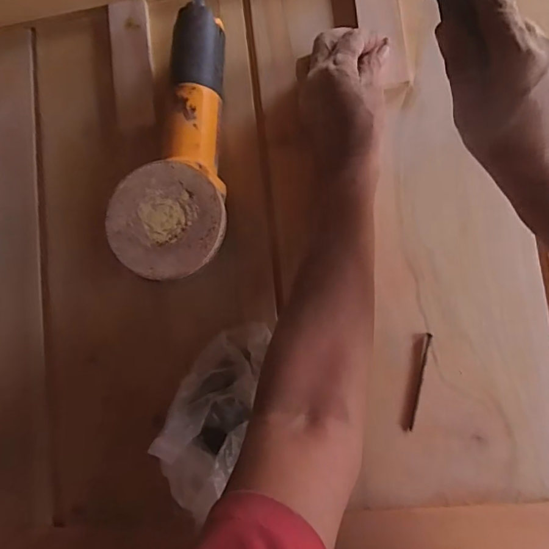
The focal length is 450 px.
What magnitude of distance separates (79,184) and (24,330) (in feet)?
0.58

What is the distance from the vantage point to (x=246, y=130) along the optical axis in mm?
498

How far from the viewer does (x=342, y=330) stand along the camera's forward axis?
359 mm

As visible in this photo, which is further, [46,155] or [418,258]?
[46,155]

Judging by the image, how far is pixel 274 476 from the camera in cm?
29.3

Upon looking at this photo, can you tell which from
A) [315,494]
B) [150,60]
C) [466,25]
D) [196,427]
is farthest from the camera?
[150,60]

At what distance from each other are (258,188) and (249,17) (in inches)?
7.89

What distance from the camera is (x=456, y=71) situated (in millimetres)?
334

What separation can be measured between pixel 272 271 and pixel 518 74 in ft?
0.91

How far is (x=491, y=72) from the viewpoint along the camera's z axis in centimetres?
31.2

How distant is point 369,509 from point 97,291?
0.36 m

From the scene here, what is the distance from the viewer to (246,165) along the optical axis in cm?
49.0

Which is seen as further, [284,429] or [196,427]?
[196,427]

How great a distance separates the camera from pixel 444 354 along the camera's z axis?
0.44 m

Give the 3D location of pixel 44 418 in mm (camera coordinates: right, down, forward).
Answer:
(-249, 157, 485)

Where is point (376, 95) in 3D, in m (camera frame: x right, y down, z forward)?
(0.097, -0.171, 0.428)

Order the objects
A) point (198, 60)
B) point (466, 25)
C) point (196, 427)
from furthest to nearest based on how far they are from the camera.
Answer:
1. point (198, 60)
2. point (196, 427)
3. point (466, 25)

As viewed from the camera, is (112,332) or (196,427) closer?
(196,427)

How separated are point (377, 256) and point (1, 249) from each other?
1.404 ft

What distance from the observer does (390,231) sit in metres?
0.46

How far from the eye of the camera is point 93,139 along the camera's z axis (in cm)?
52.1

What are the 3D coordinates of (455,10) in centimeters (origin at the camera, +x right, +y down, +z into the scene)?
(13.3, -19.3, 32.7)

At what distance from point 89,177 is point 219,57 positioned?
19.8 centimetres
